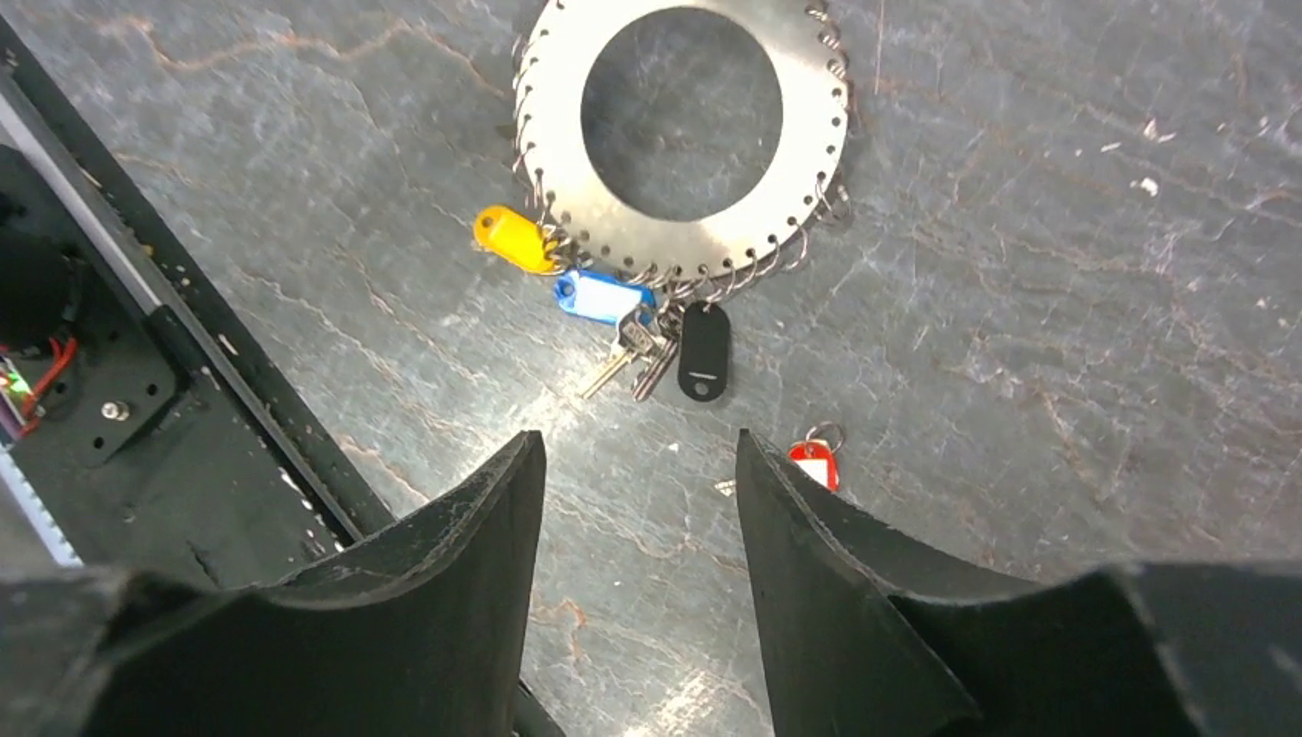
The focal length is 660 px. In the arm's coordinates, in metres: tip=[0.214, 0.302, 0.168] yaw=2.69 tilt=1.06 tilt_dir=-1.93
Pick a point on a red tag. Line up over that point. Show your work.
Red tag: pixel (811, 449)
Going straight down, the gripper lands at: (698, 463)
Gap right in the picture ≈ 0.049 m
Gap up in the picture ≈ 0.006 m
Picture right, in the arm's axes = (cos(yaw), sin(yaw)) = (cos(2.69), sin(2.69)) = (-0.900, 0.436)
Picture up, in the arm's axes = (-sin(yaw), cos(yaw)) = (-0.436, -0.900)
Move = gap right * picture right + gap up * picture up = 0.049 * (-0.900, 0.436) + 0.006 * (-0.436, -0.900) = (-0.047, 0.016) m
Goal = tip + move = (0.214, 0.302) + (-0.047, 0.016) = (0.167, 0.318) m
Length of the move = sqrt((-0.047)^2 + 0.016^2) = 0.050 m
Lined up before the move (within 0.02 m)? 0.050 >= 0.02, so no
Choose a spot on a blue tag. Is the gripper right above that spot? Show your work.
Blue tag: pixel (594, 295)
Going straight down, the gripper lands at: (698, 463)
Gap right in the picture ≈ -0.046 m
Gap up in the picture ≈ 0.078 m
Picture right, in the arm's axes = (cos(yaw), sin(yaw)) = (cos(2.69), sin(2.69)) = (-0.900, 0.436)
Picture up, in the arm's axes = (-sin(yaw), cos(yaw)) = (-0.436, -0.900)
Move = gap right * picture right + gap up * picture up = -0.046 * (-0.900, 0.436) + 0.078 * (-0.436, -0.900) = (0.007, -0.090) m
Goal = tip + move = (0.214, 0.302) + (0.007, -0.090) = (0.221, 0.212) m
Length of the move = sqrt(0.007^2 + (-0.090)^2) = 0.090 m
Lined up (within 0.02 m)? 0.090 >= 0.02, so no
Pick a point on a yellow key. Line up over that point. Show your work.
Yellow key: pixel (508, 234)
Going straight down, the gripper lands at: (698, 463)
Gap right in the picture ≈ -0.087 m
Gap up in the picture ≈ 0.110 m
Picture right, in the arm's axes = (cos(yaw), sin(yaw)) = (cos(2.69), sin(2.69)) = (-0.900, 0.436)
Picture up, in the arm's axes = (-sin(yaw), cos(yaw)) = (-0.436, -0.900)
Move = gap right * picture right + gap up * picture up = -0.087 * (-0.900, 0.436) + 0.110 * (-0.436, -0.900) = (0.030, -0.137) m
Goal = tip + move = (0.214, 0.302) + (0.030, -0.137) = (0.244, 0.165) m
Length of the move = sqrt(0.030^2 + (-0.137)^2) = 0.140 m
Lined up before the move (within 0.02 m)? 0.140 >= 0.02, so no
